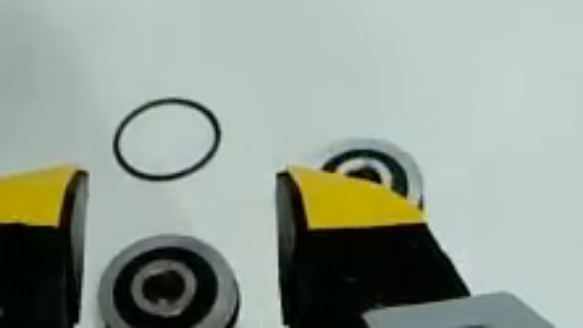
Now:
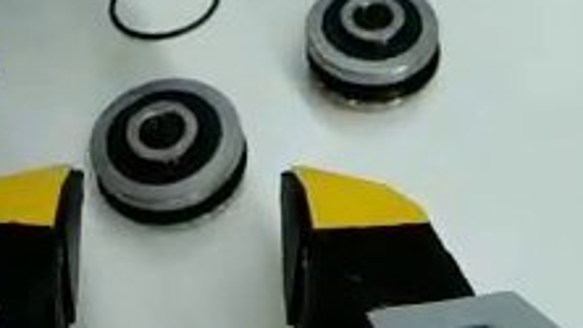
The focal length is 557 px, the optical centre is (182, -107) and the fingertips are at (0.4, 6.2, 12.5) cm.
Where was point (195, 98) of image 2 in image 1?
[194, 256]
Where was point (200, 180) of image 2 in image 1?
out of view
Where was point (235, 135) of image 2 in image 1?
[229, 286]
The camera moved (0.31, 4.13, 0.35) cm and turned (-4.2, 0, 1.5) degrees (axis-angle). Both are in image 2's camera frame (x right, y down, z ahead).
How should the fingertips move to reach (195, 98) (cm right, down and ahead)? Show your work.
In image 1: (194, 256)
Lens distortion: too large to triangulate
Depth ≈ 14.6 cm
Right of the camera ≈ 0.4 cm
Down from the camera ≈ 5.6 cm
From the fingertips = (right, down, depth) - fingertips = (0.4, 5.6, 14.6) - (0.4, 6.2, 12.5) = (0.0, -0.6, 2.1) cm
Between the fingers? no
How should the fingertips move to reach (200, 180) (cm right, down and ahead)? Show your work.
In image 1: out of view, so can't triangulate
Depth ≈ 12.4 cm
Right of the camera ≈ 0.4 cm
Down from the camera ≈ 7.1 cm
From the fingertips = (right, down, depth) - fingertips = (0.4, 7.1, 12.4) - (0.4, 6.2, 12.5) = (0.0, 0.9, -0.1) cm
Between the fingers? yes
